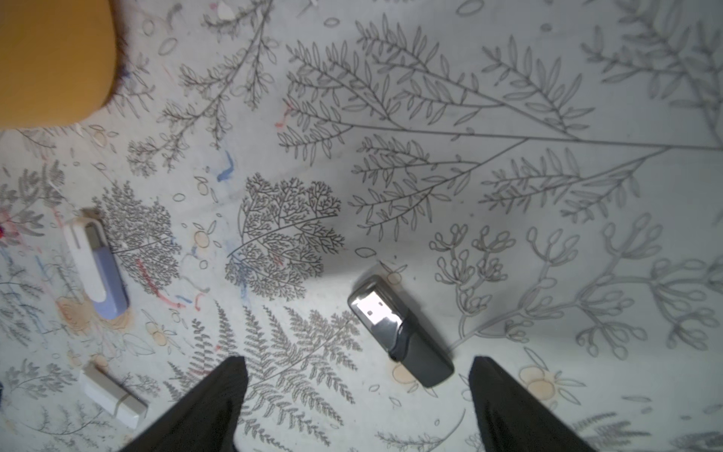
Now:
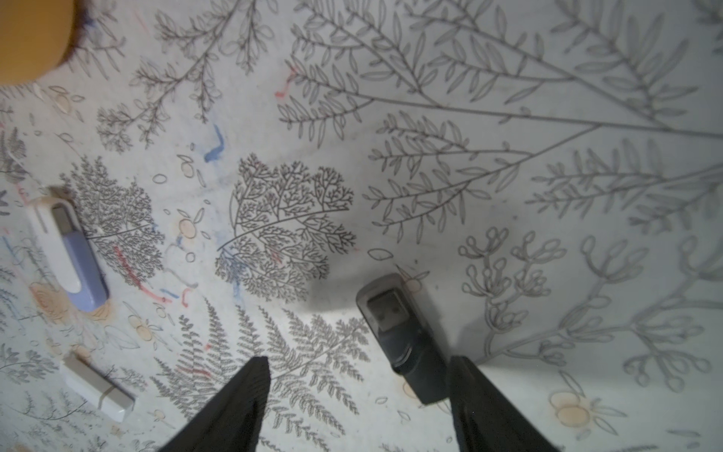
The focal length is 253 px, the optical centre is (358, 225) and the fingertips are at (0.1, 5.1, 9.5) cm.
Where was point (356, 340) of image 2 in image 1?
[349, 331]
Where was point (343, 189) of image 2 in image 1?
[332, 198]
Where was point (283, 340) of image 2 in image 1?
[285, 336]
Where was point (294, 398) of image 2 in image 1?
[296, 392]
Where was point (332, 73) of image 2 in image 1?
[320, 107]
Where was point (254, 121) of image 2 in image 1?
[258, 147]
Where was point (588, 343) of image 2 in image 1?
[544, 320]
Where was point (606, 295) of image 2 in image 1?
[552, 276]
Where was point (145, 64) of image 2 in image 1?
[170, 105]
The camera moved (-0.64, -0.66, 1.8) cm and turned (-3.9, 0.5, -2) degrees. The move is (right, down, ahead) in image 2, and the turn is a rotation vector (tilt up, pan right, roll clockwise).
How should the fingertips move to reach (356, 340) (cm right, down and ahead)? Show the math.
Match in image 1: (349, 331)
Lens distortion: small
With the camera's turn undone = (349, 331) rotated by (3.9, -0.5, 2) degrees = (344, 311)
Shift in y = 311 − 340 = -29 px
Pixels from centre = 311 − 225 = 86 px
Depth = (focal length × move down − pixels from centre × move ahead) / shift = (253 × (-0.66) − 86 × 1.8) / (-29) = (-166.98 − 154.8) / (-29) = -321.78 / (-29) = 11.1 cm
Right of the camera ≈ -0.1 cm
Down from the camera ≈ 4.7 cm
From the fingertips = (right, down, depth) − fingertips = (-0.1, 4.7, 11.1) − (0.1, 5.1, 9.5) = (-0.2, -0.4, 1.6) cm
Would closing now pinch that exact spot? no
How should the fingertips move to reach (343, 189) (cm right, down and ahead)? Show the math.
Match in image 1: (332, 198)
Lens distortion: small
With the camera's turn undone = (332, 198) rotated by (3.9, -0.5, 2) degrees = (331, 179)
Shift in x = 331 − 343 = -12 px
Pixels from centre = 331 − 358 = -27 px
Depth = (focal length × move right − pixels from centre × move ahead) / shift = (253 × (-0.64) − (-27) × 1.8) / (-12) = (-161.92 − (-48.6)) / (-12) = -113.32 / (-12) = 9.4 cm
Right of the camera ≈ -0.5 cm
Down from the camera ≈ -1.2 cm
From the fingertips = (right, down, depth) − fingertips = (-0.5, -1.2, 9.4) − (0.1, 5.1, 9.5) = (-0.6, -6.3, -0.1) cm
Would closing now pinch that exact spot? no
